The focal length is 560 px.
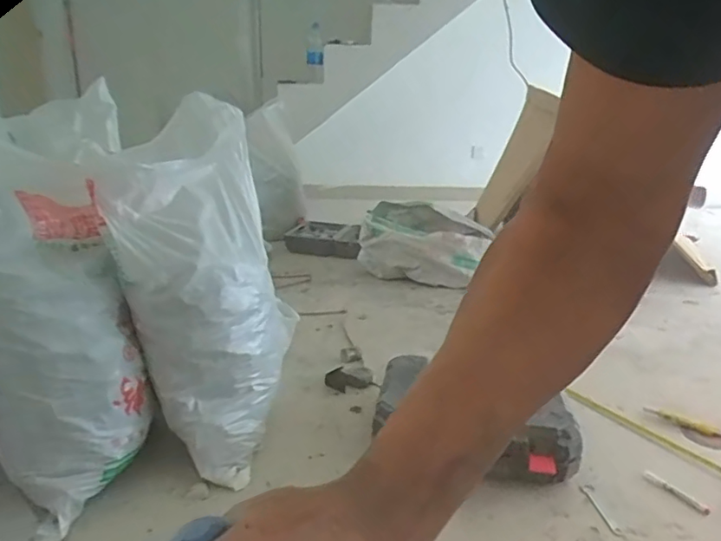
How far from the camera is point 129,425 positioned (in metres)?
1.036

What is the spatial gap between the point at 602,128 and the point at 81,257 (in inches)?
37.58

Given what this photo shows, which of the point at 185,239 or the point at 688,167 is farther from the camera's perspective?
the point at 185,239

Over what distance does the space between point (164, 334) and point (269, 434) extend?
337mm

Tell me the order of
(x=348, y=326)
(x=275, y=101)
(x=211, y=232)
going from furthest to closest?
(x=275, y=101) > (x=348, y=326) > (x=211, y=232)

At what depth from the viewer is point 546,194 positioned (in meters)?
0.333

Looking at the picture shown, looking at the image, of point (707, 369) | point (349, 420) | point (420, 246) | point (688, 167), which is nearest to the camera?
point (688, 167)

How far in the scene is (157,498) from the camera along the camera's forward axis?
1.015m

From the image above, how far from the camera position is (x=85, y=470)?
38.55 inches

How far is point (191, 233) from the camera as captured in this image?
3.635ft

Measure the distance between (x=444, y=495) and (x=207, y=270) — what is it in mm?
829

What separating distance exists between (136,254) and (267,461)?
1.562 ft

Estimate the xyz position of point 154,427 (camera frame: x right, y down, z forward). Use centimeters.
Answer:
(-40.1, 30.6, 108.8)

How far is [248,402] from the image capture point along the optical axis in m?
1.137

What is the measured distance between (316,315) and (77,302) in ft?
3.047

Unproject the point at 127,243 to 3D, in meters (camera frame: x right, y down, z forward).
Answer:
(-0.438, -0.051, 1.052)

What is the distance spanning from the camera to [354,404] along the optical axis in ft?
4.446

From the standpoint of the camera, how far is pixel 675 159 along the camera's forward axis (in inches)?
11.96

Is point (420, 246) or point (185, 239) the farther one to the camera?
point (420, 246)

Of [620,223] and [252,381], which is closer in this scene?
[620,223]

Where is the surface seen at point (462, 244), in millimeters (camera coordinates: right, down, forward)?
(388, -97, 2129)

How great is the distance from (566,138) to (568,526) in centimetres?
87.6

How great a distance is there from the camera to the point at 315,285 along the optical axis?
2138 mm
